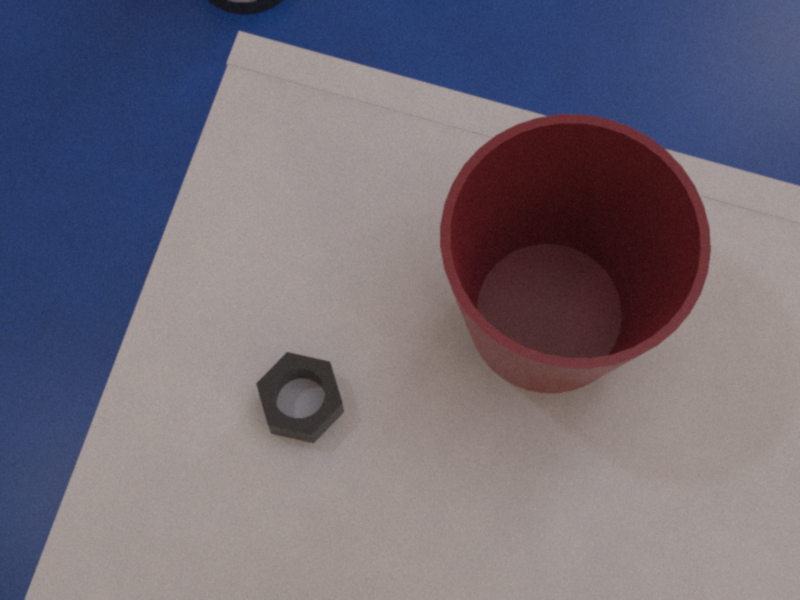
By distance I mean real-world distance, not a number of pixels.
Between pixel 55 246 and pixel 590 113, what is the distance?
0.31 meters

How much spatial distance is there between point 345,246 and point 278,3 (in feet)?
1.24

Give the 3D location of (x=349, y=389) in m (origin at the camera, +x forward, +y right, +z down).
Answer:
(0.477, -0.017, 0.030)

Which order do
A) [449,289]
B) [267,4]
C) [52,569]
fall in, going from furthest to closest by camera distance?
[267,4] → [449,289] → [52,569]

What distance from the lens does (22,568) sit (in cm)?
73.2

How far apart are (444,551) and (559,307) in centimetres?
9.2

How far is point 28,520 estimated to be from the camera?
73.9 cm

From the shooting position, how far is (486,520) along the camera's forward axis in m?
0.46

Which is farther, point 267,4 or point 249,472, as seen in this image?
point 267,4

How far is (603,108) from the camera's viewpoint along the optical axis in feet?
2.67

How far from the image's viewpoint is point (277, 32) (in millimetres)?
827

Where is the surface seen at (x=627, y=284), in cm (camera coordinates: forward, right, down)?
(47.4, 7.7, -0.5)

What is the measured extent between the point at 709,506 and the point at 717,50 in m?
0.43

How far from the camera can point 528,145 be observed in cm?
42.9

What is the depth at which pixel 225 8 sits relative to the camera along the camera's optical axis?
2.714ft

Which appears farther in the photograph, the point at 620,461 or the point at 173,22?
the point at 173,22

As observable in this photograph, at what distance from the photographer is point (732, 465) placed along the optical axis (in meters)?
0.47

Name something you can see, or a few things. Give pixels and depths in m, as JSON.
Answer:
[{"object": "cup", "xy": [572, 249], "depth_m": 0.489}]
